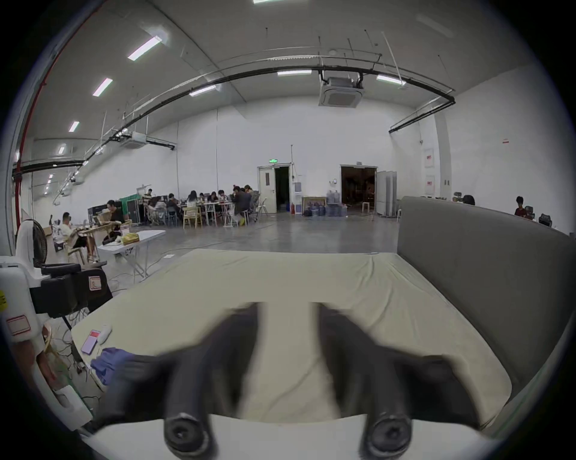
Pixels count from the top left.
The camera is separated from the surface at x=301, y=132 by 6.367 m.
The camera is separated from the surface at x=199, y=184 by 7.300 m.
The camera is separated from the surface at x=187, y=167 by 7.147 m.
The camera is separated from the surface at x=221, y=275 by 1.072 m.
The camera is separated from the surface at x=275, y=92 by 5.603 m.
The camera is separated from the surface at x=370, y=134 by 6.043 m.
